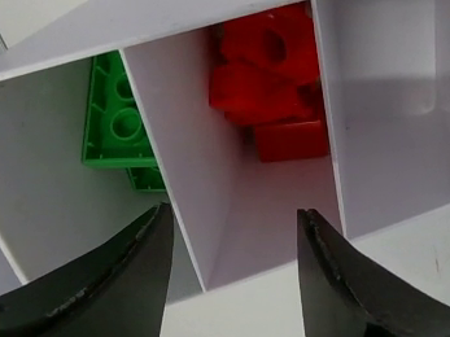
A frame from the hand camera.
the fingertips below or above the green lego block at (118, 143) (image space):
below
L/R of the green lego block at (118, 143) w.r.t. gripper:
left
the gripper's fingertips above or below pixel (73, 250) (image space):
above
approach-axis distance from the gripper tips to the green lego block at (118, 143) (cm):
4.8
